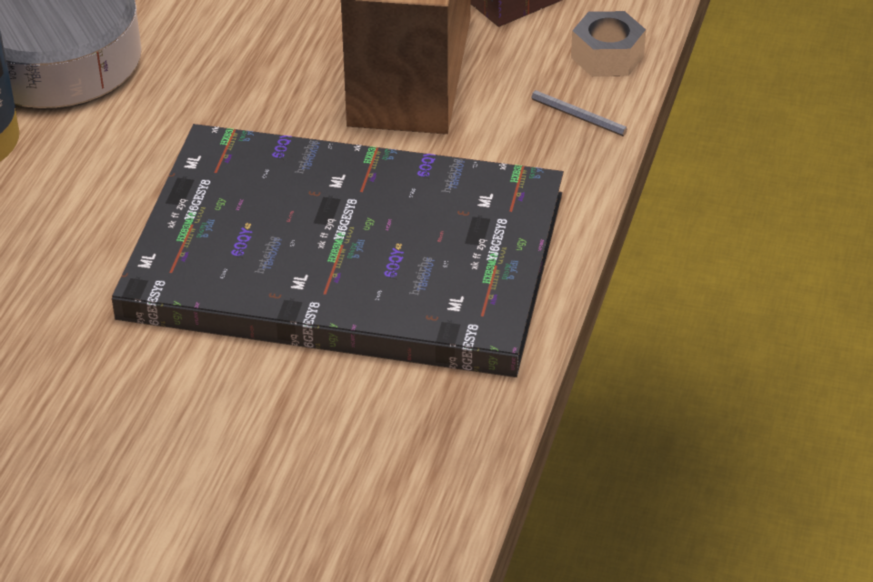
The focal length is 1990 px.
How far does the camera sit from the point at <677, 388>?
196.4 centimetres

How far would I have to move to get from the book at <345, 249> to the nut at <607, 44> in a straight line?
19.4 centimetres

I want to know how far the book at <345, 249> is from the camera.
88.0 centimetres

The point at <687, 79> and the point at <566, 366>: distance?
152.6 centimetres

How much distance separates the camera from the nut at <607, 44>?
98.4 centimetres

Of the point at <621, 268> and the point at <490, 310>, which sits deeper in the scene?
the point at <621, 268>

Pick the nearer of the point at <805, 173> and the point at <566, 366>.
the point at <566, 366>

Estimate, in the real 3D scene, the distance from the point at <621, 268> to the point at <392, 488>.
131.7 centimetres

